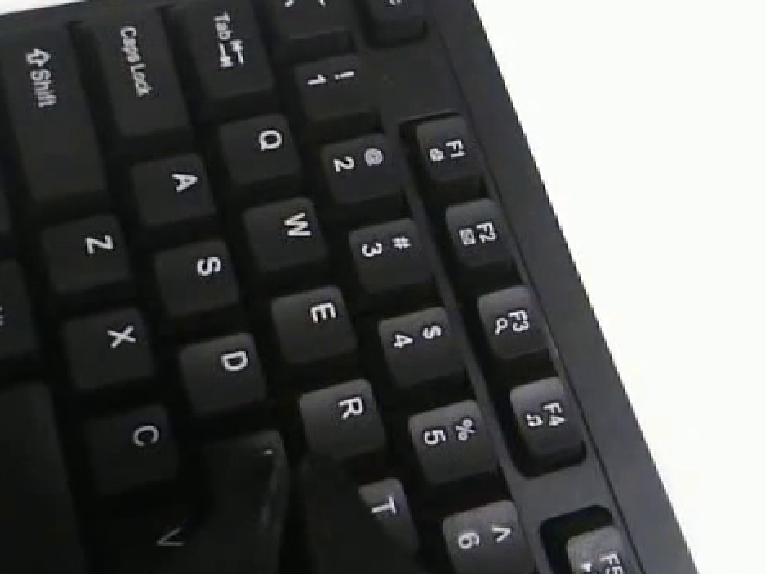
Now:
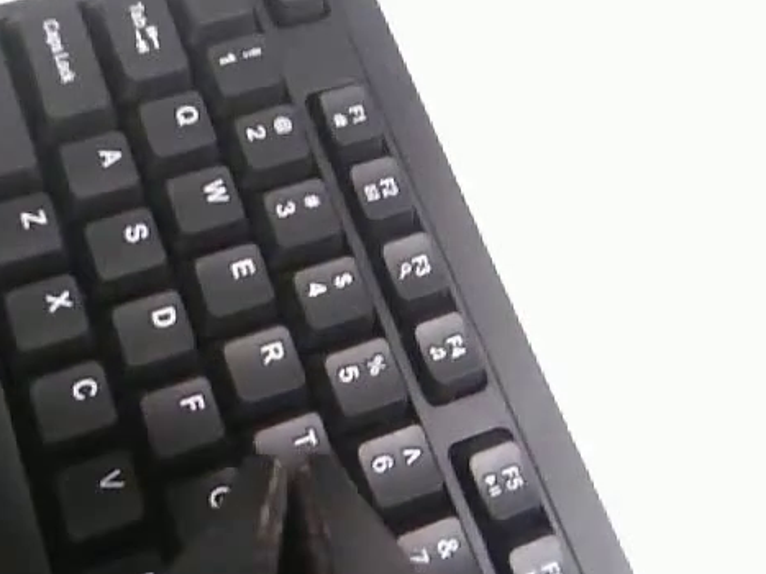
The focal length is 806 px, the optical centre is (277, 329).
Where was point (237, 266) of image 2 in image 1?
[316, 309]
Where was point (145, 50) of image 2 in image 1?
[228, 65]
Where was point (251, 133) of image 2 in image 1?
[339, 163]
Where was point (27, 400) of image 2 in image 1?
[81, 443]
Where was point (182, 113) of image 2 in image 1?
[265, 138]
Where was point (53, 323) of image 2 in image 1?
[114, 361]
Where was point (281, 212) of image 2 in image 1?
[366, 252]
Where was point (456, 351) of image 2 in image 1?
[554, 420]
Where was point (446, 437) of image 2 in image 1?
[538, 512]
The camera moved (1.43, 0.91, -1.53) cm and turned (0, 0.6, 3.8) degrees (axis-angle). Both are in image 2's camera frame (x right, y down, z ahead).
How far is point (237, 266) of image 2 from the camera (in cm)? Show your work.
In image 1: (316, 309)
Lens distortion: small
Corrected for the turn = (316, 309) rotated by (0, -0.6, -3.8) degrees = (306, 307)
Parallax in x = 306 - 237 = 69 px
Pixels from centre = 306 - 277 = 29 px
Depth = (focal length · move right - pixels from centre · move ahead) / parallax = (806 · 1.43 - 29 · (-1.53)) / 69 = (1152.58 - (-44.37)) / 69 = 1196.95 / 69 = 17.3 cm
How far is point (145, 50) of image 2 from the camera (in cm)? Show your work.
In image 1: (228, 65)
Lens distortion: small
Corrected for the turn = (228, 65) rotated by (0, -0.6, -3.8) degrees = (202, 69)
Parallax in x = 202 - 145 = 57 px
Pixels from centre = 202 - 277 = -75 px
Depth = (focal length · move right - pixels from centre · move ahead) / parallax = (806 · 1.43 - (-75) · (-1.53)) / 57 = (1152.58 - 114.75) / 57 = 1037.83 / 57 = 18.2 cm
